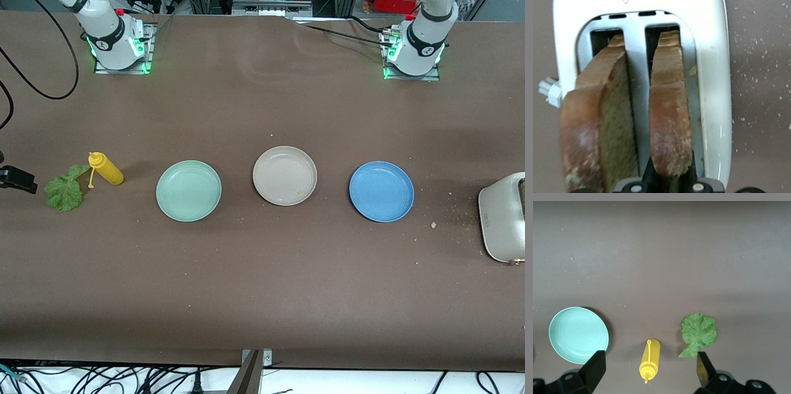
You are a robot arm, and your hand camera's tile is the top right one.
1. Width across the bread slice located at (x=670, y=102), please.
1.8 centimeters.
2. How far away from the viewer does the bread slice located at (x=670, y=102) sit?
13.9 centimeters.
